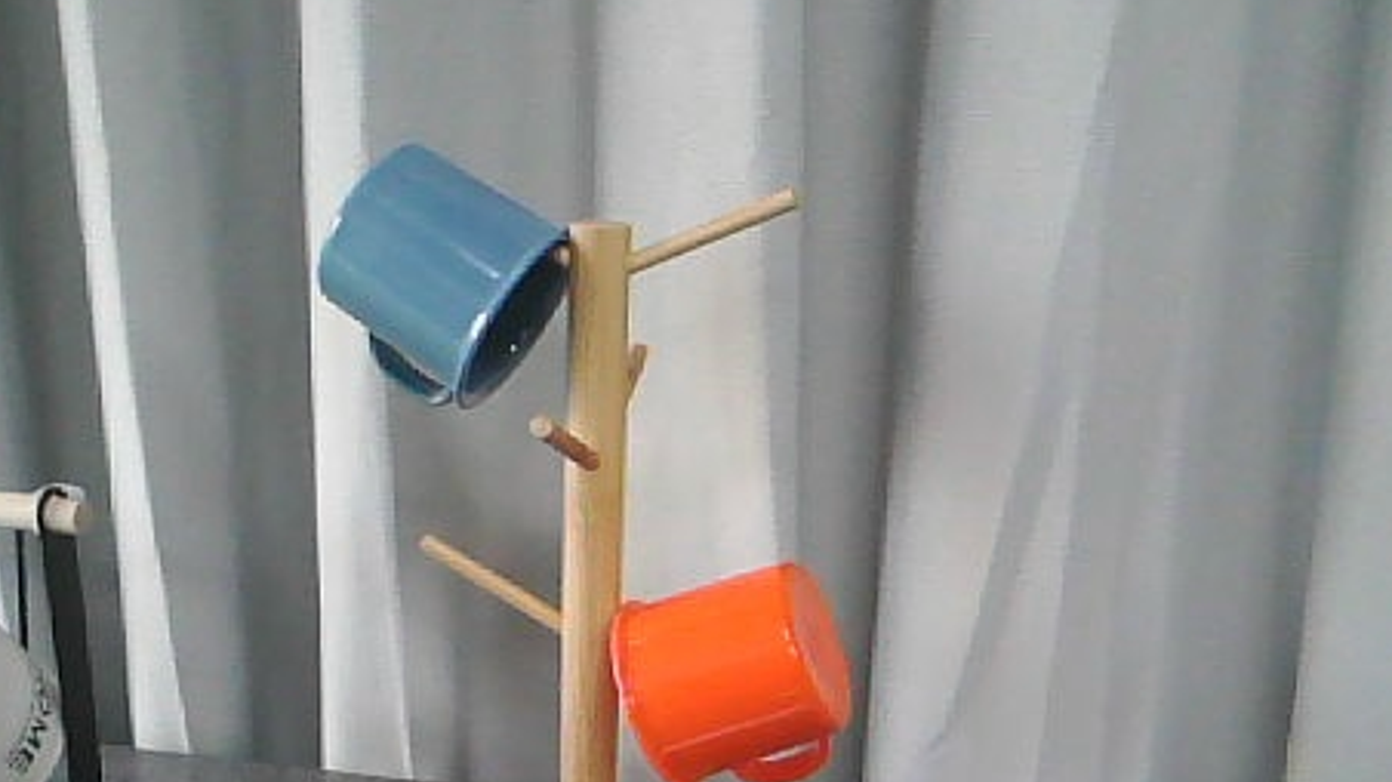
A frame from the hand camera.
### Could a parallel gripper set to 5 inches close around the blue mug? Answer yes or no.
Yes.

